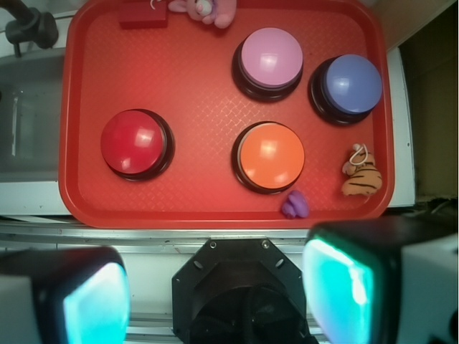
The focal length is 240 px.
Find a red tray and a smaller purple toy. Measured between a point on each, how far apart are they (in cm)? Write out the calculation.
Red tray: at (171, 71), depth ≈ 30.1 cm
Smaller purple toy: at (295, 207), depth ≈ 28.1 cm
Offset across the image ≈ 23.1 cm
Depth offset = 30.1 - 28.1 = 2.0 cm
Total distance = sqrt(offset across the image^2 + depth offset^2) = sqrt(23.1^2 + 2.0^2) = 23.2 cm
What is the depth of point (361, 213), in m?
0.289
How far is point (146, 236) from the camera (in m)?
0.288
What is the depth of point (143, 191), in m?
0.295
